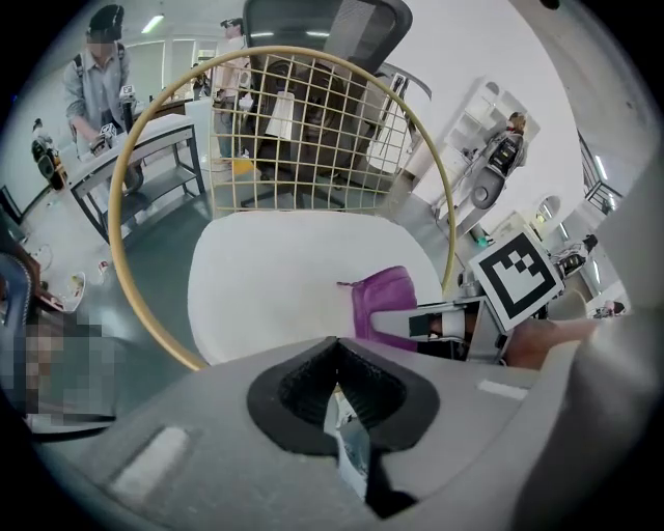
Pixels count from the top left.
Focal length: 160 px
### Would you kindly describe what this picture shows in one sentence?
A fisheye view from a gripper shows a chair with a white seat and a gold-coloured hoop and grid back, in a bright room with people, workbenches and equipment.

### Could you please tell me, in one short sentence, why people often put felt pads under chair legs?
Felt pads help protect the floor from scratches and make the chair quieter to move.

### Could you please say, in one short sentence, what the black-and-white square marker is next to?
The marker is next to another gripper on the right side of the white seat.

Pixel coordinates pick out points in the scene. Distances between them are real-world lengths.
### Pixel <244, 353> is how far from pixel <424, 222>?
1828 mm

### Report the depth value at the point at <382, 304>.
189 mm

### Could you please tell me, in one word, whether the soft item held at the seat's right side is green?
Purple

